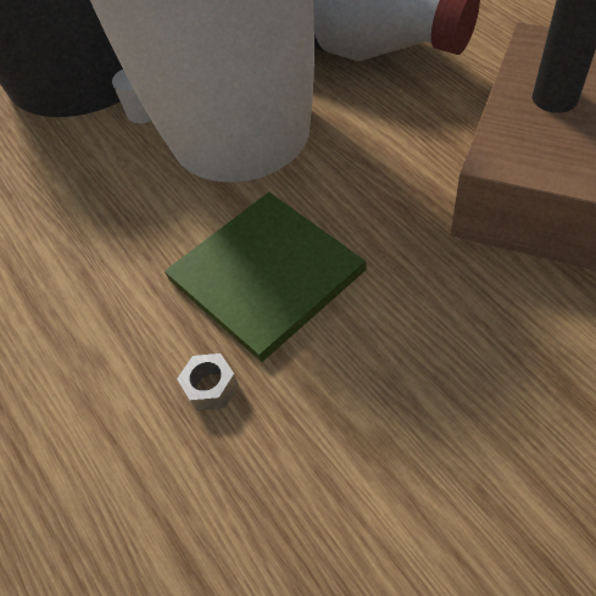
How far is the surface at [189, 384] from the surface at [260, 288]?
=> 2.1 in.
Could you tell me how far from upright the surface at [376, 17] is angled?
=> 12°.
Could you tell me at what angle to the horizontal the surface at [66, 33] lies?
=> 89°.
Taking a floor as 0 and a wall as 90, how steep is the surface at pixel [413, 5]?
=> 56°.
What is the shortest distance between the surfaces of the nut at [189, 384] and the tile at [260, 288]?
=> 0.4 in.
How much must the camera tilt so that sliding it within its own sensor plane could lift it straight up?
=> 55°.
